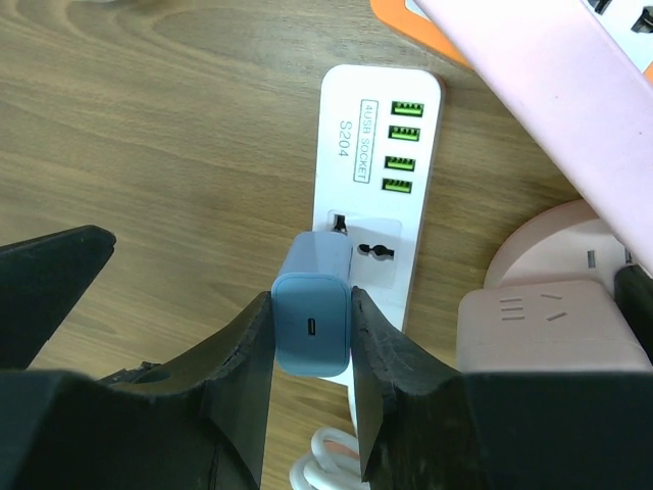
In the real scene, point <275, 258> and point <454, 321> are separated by 4.2 inches, point to point.
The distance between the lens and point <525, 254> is 6.6 inches.
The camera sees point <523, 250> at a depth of 6.6 inches.
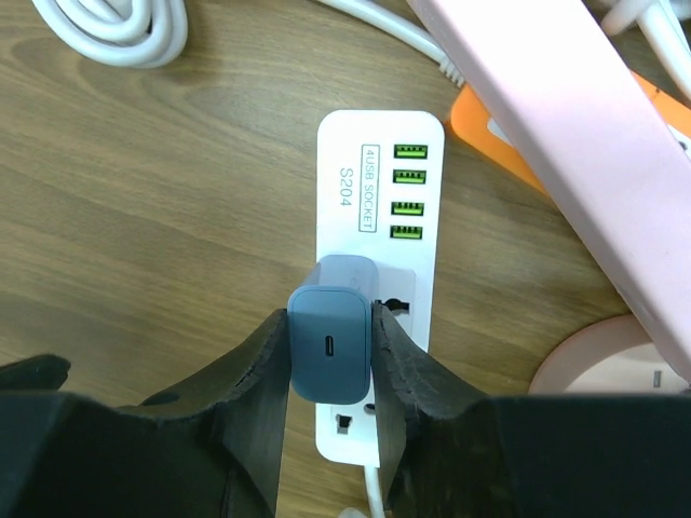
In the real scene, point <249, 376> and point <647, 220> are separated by 4.3 inches, point to point.
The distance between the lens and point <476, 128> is 6.1 inches.
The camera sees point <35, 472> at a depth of 1.3 inches.
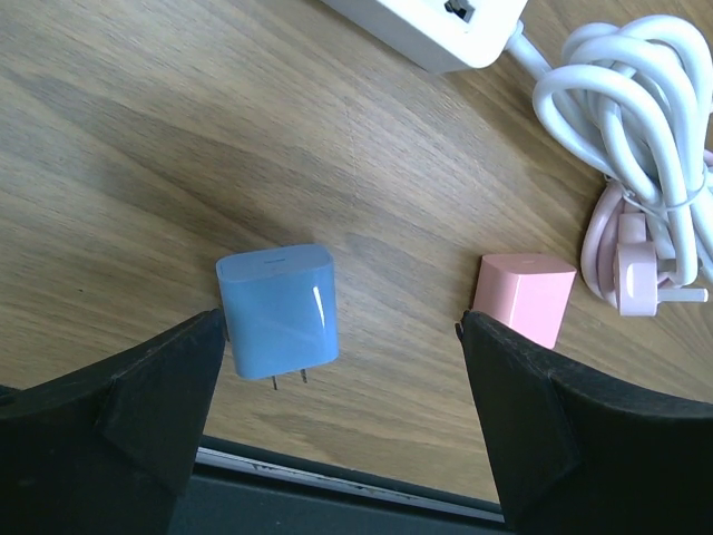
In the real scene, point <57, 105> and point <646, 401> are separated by 6.8 inches, point to point.
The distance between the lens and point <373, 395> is 8.7 inches.
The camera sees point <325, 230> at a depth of 7.1 inches.
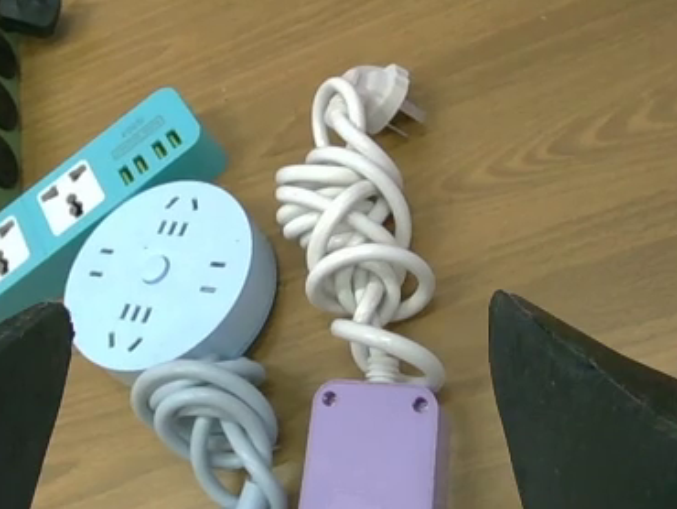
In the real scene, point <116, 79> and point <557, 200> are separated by 11.0 inches, point to point.
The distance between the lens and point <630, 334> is 11.5 inches.
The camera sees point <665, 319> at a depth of 11.5 inches.
